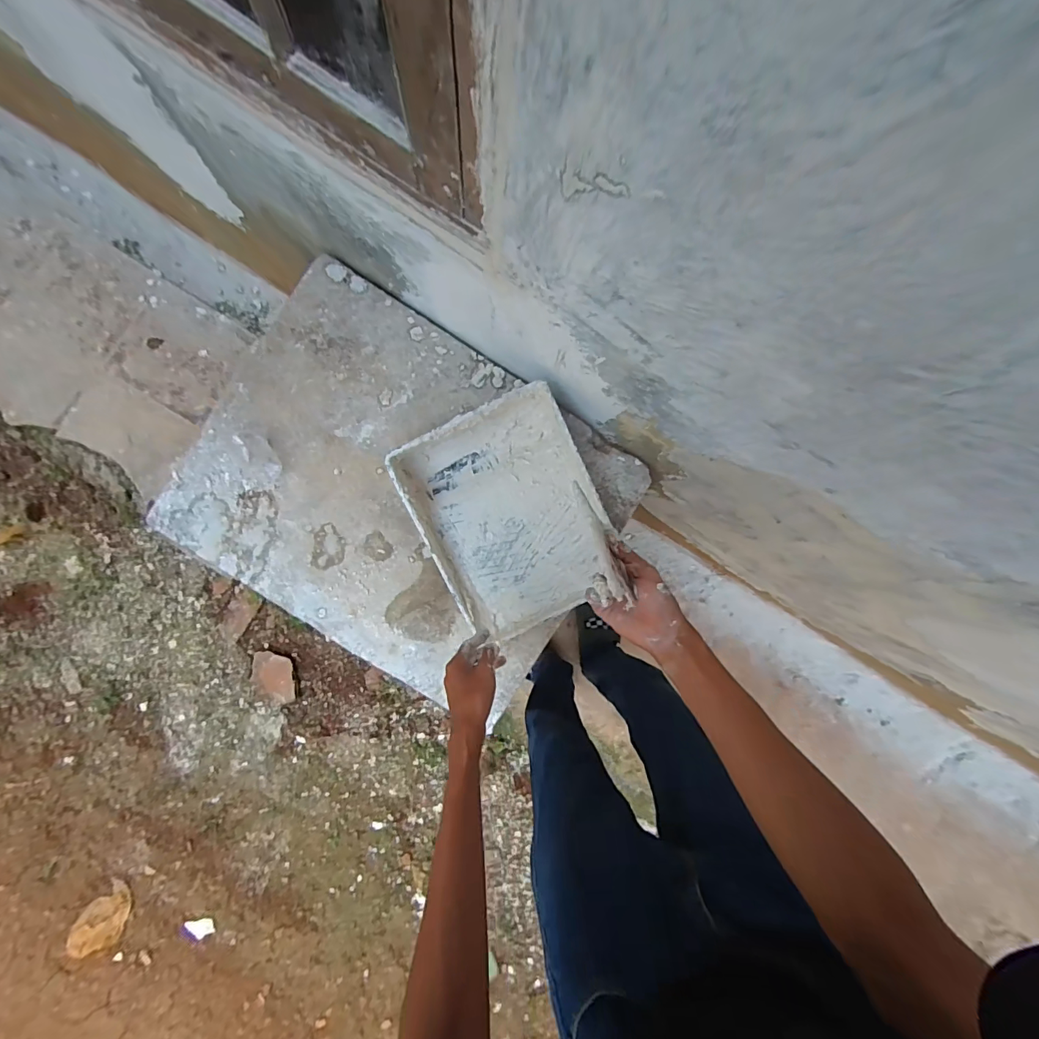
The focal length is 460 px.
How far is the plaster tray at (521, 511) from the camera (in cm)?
75.2
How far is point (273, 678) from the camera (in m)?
1.370
